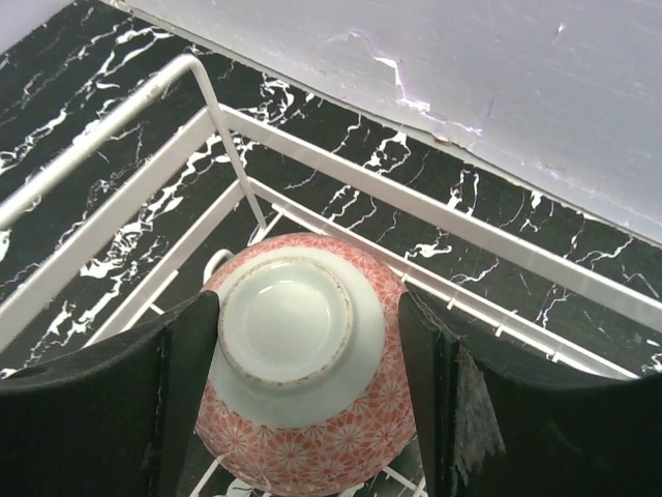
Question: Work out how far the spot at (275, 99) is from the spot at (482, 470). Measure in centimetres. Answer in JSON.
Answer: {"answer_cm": 31.5}

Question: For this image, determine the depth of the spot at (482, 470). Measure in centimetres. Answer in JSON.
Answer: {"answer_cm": 7.6}

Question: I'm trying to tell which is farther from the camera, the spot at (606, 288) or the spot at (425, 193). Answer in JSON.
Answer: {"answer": "spot at (425, 193)"}

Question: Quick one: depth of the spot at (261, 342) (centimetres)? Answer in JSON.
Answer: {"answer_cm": 13.5}

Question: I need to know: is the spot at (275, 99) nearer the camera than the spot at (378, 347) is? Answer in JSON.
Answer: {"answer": false}

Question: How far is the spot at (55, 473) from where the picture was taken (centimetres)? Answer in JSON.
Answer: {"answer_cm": 6.0}

